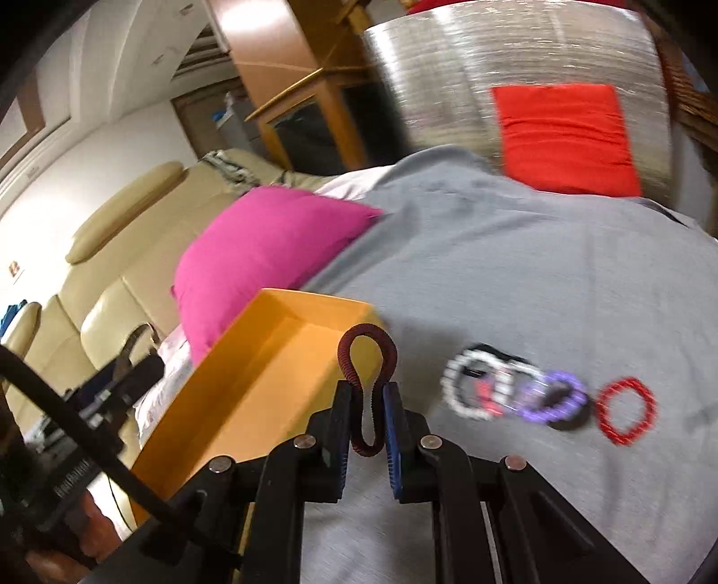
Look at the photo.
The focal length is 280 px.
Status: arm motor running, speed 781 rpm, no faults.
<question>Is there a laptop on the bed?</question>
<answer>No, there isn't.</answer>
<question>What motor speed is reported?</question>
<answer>The reported motor speed is 781 rpm.</answer>
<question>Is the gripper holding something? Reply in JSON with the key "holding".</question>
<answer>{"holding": true}</answer>
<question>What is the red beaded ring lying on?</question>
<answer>It is lying on the grey sheet.</answer>
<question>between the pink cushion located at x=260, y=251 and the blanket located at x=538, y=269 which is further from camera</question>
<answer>The pink cushion lies farther out.</answer>
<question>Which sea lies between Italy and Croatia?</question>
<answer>The Adriatic Sea lies between Italy and Croatia.</answer>
